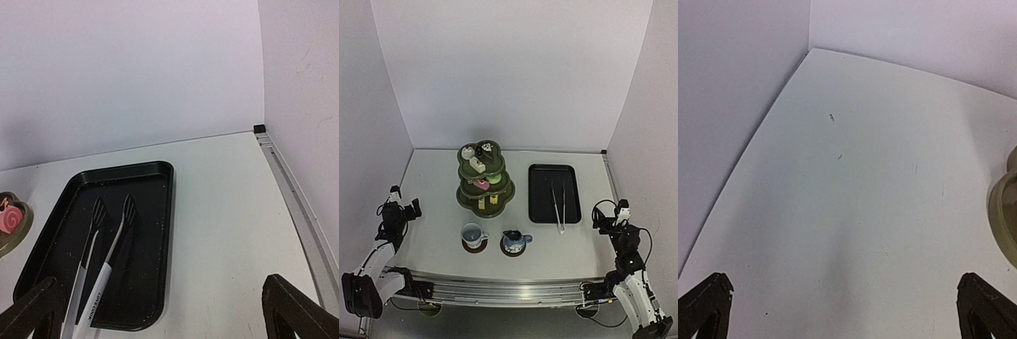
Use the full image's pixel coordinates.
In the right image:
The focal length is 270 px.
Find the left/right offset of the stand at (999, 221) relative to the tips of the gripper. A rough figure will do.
18 cm right

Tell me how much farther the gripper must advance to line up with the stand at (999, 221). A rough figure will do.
15 cm

